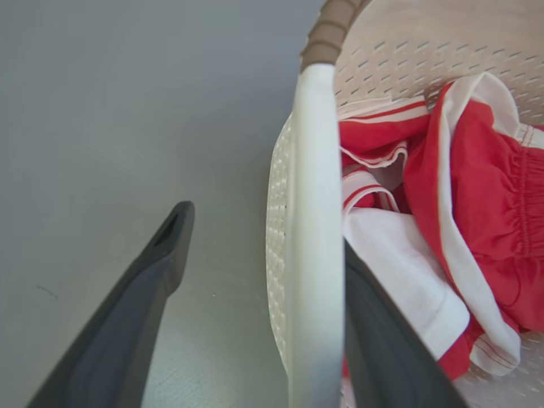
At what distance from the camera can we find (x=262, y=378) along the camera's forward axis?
20.7cm

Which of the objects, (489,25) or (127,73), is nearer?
(489,25)

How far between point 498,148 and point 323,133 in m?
0.154

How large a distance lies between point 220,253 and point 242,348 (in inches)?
2.85

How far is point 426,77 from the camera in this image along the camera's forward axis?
0.167m

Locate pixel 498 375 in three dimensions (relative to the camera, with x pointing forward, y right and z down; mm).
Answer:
(189, 145, 110)

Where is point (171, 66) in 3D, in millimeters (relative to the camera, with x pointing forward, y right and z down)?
(201, -77, -106)

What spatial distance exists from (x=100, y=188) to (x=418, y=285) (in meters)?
0.213

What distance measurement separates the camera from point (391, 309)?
68 millimetres

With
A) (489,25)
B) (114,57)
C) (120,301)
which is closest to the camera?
(120,301)

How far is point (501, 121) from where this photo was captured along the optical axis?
179 millimetres

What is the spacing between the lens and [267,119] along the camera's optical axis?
212 mm

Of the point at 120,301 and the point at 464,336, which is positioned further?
the point at 464,336

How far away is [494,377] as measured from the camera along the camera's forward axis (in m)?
0.191

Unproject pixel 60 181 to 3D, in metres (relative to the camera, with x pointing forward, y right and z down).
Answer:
(0.184, -0.155, -0.017)

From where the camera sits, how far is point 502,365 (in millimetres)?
184

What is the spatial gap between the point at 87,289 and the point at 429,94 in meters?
0.264

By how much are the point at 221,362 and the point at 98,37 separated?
26.3cm

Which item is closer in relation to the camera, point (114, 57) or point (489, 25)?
point (489, 25)

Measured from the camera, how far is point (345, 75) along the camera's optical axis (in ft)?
0.497

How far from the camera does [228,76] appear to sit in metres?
0.209

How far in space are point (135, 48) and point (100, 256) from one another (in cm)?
16.0

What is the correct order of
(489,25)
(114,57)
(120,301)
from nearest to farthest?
(120,301), (489,25), (114,57)
